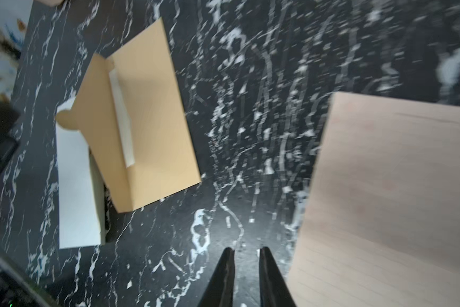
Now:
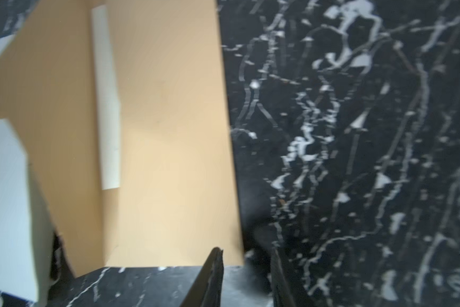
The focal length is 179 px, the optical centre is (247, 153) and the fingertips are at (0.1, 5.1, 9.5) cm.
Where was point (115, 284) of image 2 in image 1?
[139, 219]
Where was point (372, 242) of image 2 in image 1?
[257, 147]
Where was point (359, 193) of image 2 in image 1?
[248, 125]
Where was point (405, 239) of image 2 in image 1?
[272, 140]
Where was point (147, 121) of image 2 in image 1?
[144, 124]
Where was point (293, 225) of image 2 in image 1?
[221, 152]
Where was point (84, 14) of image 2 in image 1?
[106, 76]
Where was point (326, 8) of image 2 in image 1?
[220, 38]
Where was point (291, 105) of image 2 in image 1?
[211, 91]
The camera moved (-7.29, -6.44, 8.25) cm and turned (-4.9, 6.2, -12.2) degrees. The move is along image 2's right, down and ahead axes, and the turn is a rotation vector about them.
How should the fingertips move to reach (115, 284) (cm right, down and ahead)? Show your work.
Match in image 1: (139, 219)
Lens distortion: small
With the camera's turn undone = (139, 219) rotated by (4.9, -6.2, 12.2) degrees = (103, 179)
Disparity in y = 179 - 284 = -105 px
Pixels from centre = 179 - 153 = 26 px
Depth = (focal length · move down - pixels from centre · move ahead) / disparity = (179 · (-6.44) - 26 · 8.25) / (-105) = (-1152.76 - 214.5) / (-105) = -1367.26 / (-105) = 13.0 cm
Right of the camera ≈ -9.6 cm
Down from the camera ≈ 8.9 cm
From the fingertips = (right, down, depth) - fingertips = (-9.6, 8.9, 13.0) - (0.1, 5.1, 9.5) = (-9.7, 3.8, 3.5) cm
Would the fingertips close on that exact spot? no
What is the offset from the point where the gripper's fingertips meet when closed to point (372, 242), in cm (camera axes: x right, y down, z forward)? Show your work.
Match in image 1: (257, 147)
Lens distortion: small
With the camera's turn undone = (257, 147) rotated by (4.9, -6.2, 12.2) degrees = (240, 132)
Disparity in x = 240 - 372 = -132 px
Pixels from centre = 240 - 247 = -7 px
Depth = (focal length · move right - pixels from centre · move ahead) / disparity = (179 · (-7.29) - (-7) · 8.25) / (-132) = (-1304.91 - (-57.75)) / (-132) = -1247.16 / (-132) = 9.4 cm
Right of the camera ≈ 6.6 cm
Down from the camera ≈ 4.3 cm
From the fingertips = (right, down, depth) - fingertips = (6.6, 4.3, 9.4) - (0.1, 5.1, 9.5) = (6.5, -0.8, -0.1) cm
Would the fingertips close on that exact spot? no
